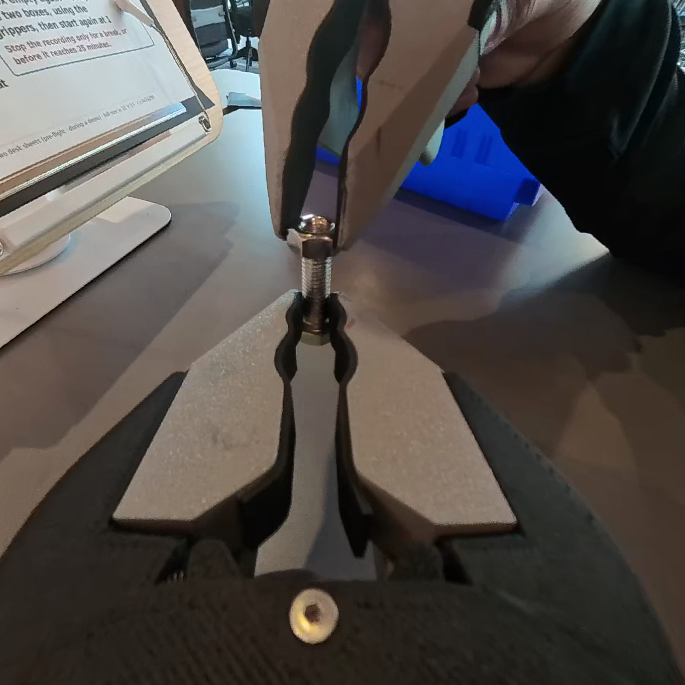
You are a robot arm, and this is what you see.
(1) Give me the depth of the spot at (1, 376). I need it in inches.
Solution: 9.1
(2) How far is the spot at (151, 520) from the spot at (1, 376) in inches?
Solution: 9.5
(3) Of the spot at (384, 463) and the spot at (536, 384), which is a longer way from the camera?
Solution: spot at (536, 384)
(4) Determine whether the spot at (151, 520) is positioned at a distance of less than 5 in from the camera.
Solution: Yes
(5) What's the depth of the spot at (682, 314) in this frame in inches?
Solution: 13.1
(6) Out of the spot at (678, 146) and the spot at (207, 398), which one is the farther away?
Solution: spot at (678, 146)
